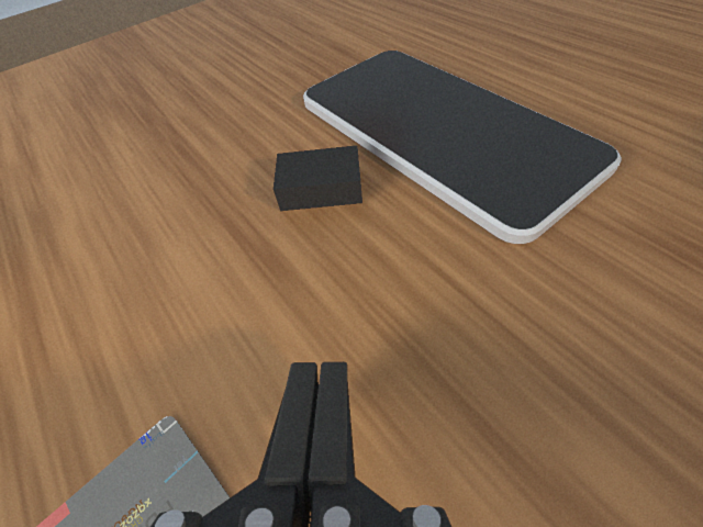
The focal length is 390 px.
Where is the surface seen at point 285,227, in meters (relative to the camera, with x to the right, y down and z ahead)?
(-0.030, -0.016, 0.175)

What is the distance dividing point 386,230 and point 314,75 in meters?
0.147

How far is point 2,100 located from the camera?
0.274 metres

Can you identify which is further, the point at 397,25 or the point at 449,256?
the point at 397,25

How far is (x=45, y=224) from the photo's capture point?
0.190 m

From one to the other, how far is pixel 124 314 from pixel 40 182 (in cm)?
11.8

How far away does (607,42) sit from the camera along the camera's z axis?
0.249m

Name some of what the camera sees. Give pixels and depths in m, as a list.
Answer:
- block (317, 178): 0.172 m
- phone (466, 143): 0.187 m

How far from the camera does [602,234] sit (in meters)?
0.157

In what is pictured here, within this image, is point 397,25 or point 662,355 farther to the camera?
point 397,25

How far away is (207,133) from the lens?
0.226m

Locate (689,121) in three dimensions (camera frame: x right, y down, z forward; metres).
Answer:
(0.171, -0.072, 0.195)

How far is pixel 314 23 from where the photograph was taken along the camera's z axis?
1.005 feet

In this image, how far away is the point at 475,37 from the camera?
10.56 inches

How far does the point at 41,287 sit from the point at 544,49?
310mm

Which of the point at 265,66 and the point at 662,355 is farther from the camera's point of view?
the point at 265,66

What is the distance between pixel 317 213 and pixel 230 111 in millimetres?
110

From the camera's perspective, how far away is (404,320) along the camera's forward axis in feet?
0.464
